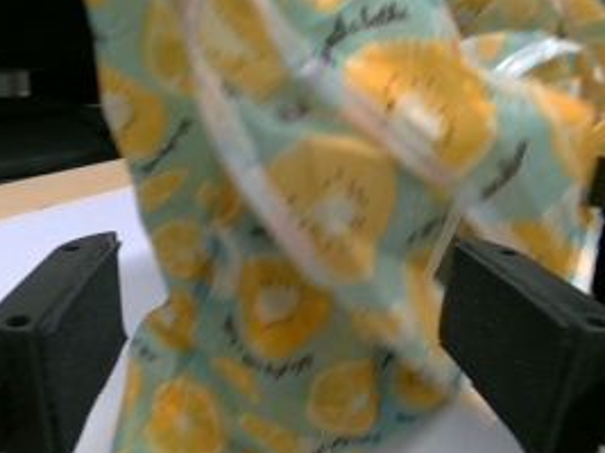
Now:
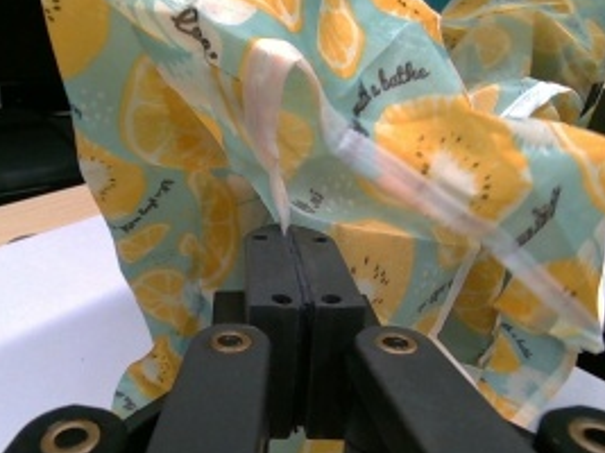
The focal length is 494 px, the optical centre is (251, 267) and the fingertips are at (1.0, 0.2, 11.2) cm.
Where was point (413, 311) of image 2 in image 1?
[402, 241]
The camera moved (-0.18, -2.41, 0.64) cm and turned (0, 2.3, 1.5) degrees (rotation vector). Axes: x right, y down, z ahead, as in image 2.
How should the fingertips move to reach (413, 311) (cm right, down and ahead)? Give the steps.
In image 1: (402, 241)
Lens distortion: small
Without the rotation = (402, 241) rotated by (0, -2.3, -1.5) degrees = (380, 238)
Shift in y = 238 - 311 = -73 px
Pixels from centre = 238 - 267 = -29 px
Depth = (focal length × move down - pixels from centre × move ahead) / shift = (494 × (-2.41) - (-29) × 0.64) / (-73) = (-1190.54 - (-18.56)) / (-73) = -1171.98 / (-73) = 16.1 cm
Right of the camera = (x - centre x) × depth / focal length = (413 - 251) × 16.1 / 494 = 5.3 cm
Down from the camera = (y - centre y) × depth / focal length = (311 - 267) × 16.1 / 494 = 1.4 cm
From the fingertips = (right, down, depth) - fingertips = (5.3, 1.4, 16.1) - (1.0, 0.2, 11.2) = (4.3, 1.2, 4.9) cm
Between the fingers? no
